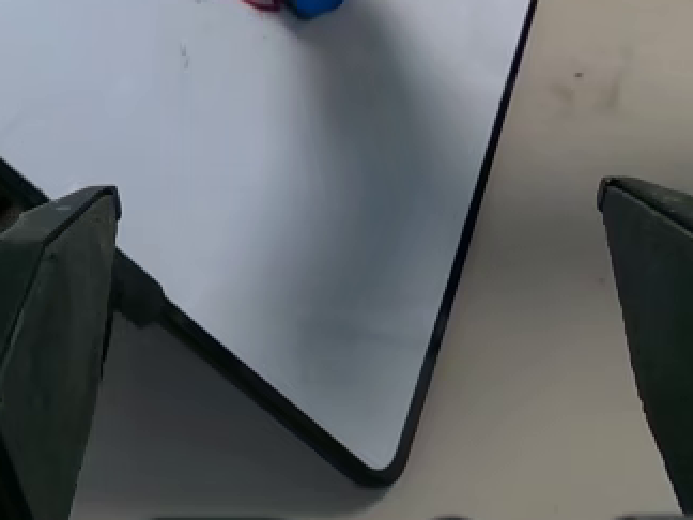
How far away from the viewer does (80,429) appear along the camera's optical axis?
0.104 meters

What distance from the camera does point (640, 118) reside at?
379 millimetres

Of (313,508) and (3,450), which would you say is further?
(313,508)

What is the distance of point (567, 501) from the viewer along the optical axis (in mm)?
254

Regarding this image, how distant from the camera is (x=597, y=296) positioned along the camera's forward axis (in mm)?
310

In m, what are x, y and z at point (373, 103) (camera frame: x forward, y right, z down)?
(0.314, 0.010, -0.059)

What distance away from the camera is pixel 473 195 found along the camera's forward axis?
1.111 feet

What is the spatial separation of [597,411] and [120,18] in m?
0.191

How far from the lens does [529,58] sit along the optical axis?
405 mm

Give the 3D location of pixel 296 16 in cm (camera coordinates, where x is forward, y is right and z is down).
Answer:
(29.9, -1.8, -8.8)

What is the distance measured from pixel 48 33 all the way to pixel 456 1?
0.212 meters

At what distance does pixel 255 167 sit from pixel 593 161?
164mm

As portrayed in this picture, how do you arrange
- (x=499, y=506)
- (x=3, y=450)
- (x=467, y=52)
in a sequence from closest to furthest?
(x=3, y=450)
(x=499, y=506)
(x=467, y=52)

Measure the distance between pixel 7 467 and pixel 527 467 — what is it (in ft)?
0.671

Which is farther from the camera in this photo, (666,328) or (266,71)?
(266,71)

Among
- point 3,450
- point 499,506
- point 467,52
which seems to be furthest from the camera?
point 467,52

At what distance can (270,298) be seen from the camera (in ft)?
0.817

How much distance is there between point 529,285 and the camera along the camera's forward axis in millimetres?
313

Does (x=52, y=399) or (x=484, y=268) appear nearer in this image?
(x=52, y=399)

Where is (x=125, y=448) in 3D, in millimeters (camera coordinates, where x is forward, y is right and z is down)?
(262, -68, 57)

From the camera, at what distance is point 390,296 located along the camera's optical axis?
0.937ft

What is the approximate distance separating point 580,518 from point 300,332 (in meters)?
0.095

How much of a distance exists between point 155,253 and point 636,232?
0.143m
